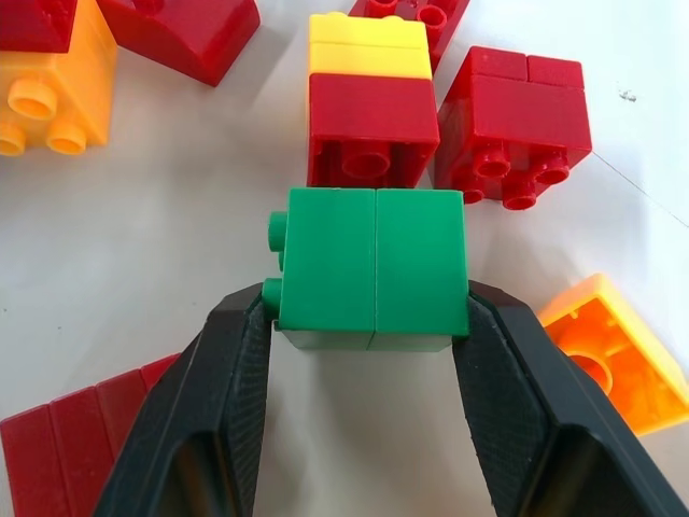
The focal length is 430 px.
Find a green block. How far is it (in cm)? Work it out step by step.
Location: (324, 237)
Endpoints: (281, 268), (374, 269)
Size in pixels = sqrt((374 - 281)^2 + (269 - 268)^2) = 93 px
True size: about 1.8 cm
Distance = focal length * true size / size in pixels = 430 * 1.8 / 93 = 8.3 cm
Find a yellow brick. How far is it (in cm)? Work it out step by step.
Location: (336, 27)
Endpoints: (310, 26), (425, 35)
Size in pixels = sqrt((425 - 310)^2 + (35 - 26)^2) = 115 px
True size: about 3.0 cm
Distance = focal length * true size / size in pixels = 430 * 3.0 / 115 = 11.2 cm
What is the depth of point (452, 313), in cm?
8.2
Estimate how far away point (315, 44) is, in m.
0.11
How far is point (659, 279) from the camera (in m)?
0.13
